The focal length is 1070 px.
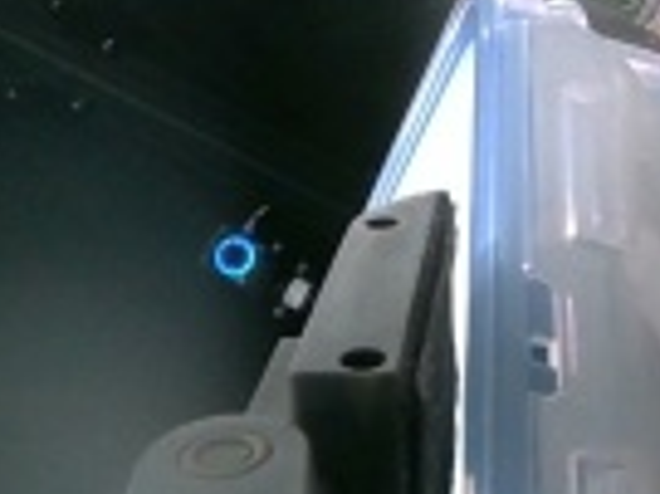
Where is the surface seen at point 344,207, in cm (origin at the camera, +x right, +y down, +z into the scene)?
(2.8, -5.7, 157.4)

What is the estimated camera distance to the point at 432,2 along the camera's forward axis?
53.62 inches

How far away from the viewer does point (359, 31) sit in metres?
1.43

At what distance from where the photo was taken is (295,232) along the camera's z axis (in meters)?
1.62

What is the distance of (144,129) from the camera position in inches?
63.99

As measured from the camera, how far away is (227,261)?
1605 mm

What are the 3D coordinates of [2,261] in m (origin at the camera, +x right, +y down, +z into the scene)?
(-0.434, 0.019, 1.552)

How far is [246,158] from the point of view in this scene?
1.58 metres

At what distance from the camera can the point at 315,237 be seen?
5.280ft

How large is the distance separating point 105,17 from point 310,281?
0.47 meters

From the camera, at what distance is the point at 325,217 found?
5.211 ft

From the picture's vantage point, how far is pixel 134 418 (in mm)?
1497

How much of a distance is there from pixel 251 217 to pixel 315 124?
0.608 ft

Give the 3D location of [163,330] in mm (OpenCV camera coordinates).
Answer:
(-223, 116, 1560)
